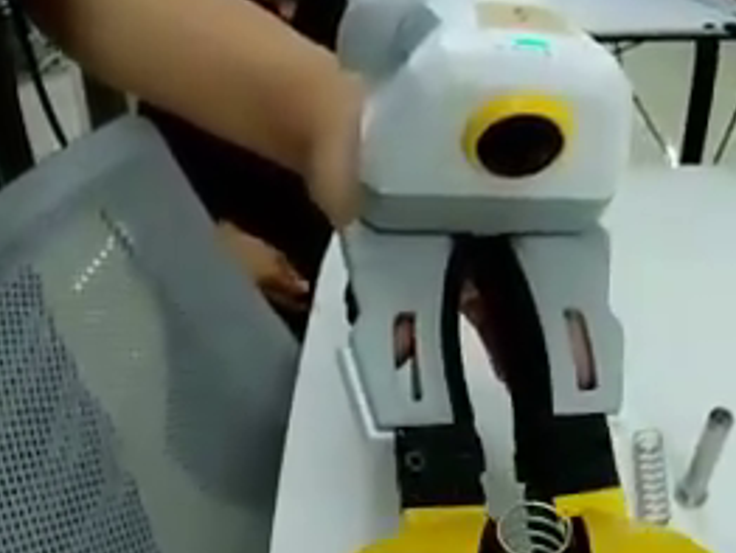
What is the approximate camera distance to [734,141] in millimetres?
2427

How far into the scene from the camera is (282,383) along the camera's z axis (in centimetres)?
35.4

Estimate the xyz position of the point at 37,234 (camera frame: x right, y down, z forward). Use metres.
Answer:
(-0.145, -0.016, 0.229)

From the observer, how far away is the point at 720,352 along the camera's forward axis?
0.315 m

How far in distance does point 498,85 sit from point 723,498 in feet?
0.751

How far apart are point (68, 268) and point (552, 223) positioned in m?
0.201

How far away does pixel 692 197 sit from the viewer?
482 millimetres

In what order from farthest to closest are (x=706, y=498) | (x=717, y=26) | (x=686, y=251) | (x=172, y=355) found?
(x=717, y=26), (x=686, y=251), (x=172, y=355), (x=706, y=498)

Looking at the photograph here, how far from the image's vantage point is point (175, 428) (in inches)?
10.54

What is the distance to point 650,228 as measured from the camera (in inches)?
17.47

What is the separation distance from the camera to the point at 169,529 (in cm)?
24.0

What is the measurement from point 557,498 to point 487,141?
9.4cm

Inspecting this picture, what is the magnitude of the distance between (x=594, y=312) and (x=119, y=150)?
23.5 centimetres

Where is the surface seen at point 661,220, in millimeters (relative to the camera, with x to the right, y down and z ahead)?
(245, -48, 455)

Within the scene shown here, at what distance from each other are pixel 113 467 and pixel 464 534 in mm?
181

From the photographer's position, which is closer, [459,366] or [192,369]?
[459,366]

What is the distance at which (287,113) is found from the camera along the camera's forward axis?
0.756ft

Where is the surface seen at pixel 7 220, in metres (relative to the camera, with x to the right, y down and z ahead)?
(-0.155, -0.021, 0.217)

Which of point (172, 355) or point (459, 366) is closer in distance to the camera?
point (459, 366)

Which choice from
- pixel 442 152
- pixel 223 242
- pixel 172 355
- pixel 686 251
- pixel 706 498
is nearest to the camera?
pixel 442 152

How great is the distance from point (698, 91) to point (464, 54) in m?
0.773

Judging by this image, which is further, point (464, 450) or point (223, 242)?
point (223, 242)

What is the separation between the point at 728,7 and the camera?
0.479 m
